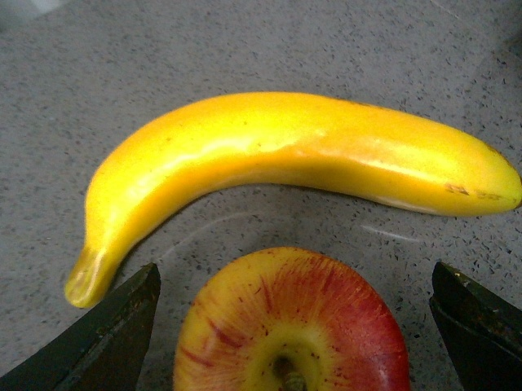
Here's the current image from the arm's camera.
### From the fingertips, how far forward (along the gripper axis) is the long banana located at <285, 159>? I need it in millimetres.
The long banana located at <285, 159>: 49 millimetres.

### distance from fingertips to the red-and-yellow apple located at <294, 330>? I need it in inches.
Close to 1.0 inches.

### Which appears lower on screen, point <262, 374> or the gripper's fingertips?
In the photo, point <262, 374> appears lower than the gripper's fingertips.

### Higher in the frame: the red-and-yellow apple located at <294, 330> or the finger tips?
In the frame, the finger tips appear higher than the red-and-yellow apple located at <294, 330>.

